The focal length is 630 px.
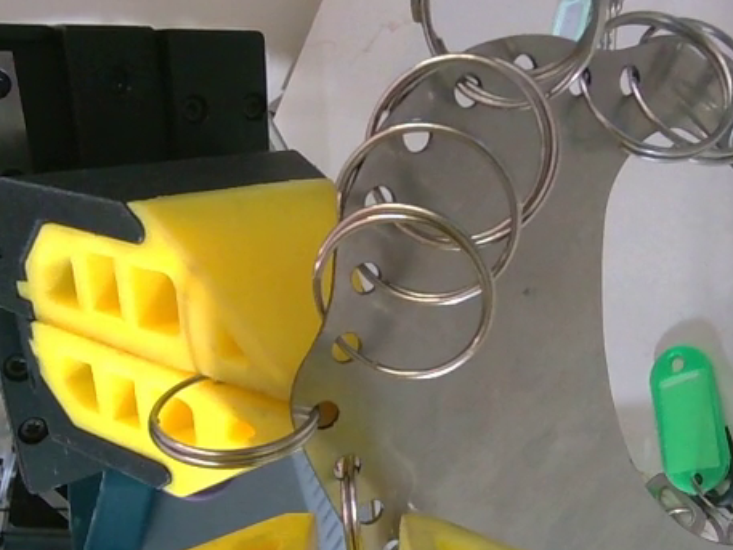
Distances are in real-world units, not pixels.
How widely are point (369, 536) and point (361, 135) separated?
39.7 cm

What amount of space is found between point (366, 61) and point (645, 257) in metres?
0.316

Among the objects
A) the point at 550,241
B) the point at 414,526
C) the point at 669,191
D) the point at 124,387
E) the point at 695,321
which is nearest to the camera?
the point at 414,526

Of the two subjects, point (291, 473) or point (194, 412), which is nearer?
point (194, 412)

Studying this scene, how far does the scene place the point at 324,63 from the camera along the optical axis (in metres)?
0.570

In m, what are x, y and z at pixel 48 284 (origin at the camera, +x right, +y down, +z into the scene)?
(-0.055, 0.002, 0.107)

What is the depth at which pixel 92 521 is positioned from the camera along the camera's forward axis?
0.672 meters

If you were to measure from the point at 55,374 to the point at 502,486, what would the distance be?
0.085 m

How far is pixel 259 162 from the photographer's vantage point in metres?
0.116

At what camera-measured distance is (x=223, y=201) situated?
9.3cm

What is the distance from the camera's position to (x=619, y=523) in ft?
0.440

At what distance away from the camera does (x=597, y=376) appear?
0.131 metres

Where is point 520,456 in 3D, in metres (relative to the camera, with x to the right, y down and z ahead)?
(0.029, 0.035, 0.119)

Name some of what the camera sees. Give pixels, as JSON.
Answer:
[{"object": "single split ring", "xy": [350, 510]}]

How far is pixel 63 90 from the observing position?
13.3 centimetres

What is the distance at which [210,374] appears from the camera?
0.294 feet

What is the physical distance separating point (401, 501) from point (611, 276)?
6.86 inches

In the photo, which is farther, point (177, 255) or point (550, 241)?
point (550, 241)
